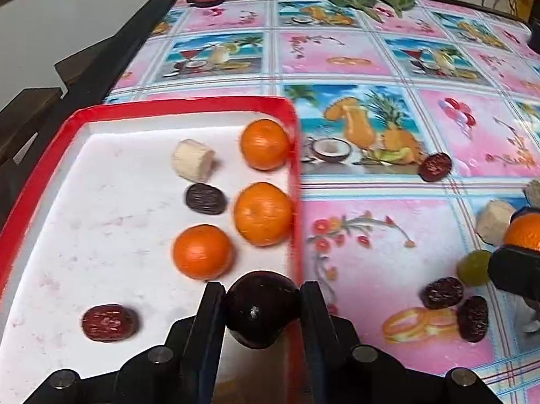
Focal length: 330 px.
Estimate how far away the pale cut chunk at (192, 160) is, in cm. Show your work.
True size: about 2.7 cm
Edge pixels: (184, 179), (201, 143)
Size in pixels = sqrt((201 - 184)^2 + (179 - 143)^2) = 40 px
Distance from the camera = focal length * true size / size in pixels = 330 * 2.7 / 40 = 22.3 cm
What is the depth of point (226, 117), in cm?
26.6
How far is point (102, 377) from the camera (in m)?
0.07
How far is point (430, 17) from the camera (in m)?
0.47
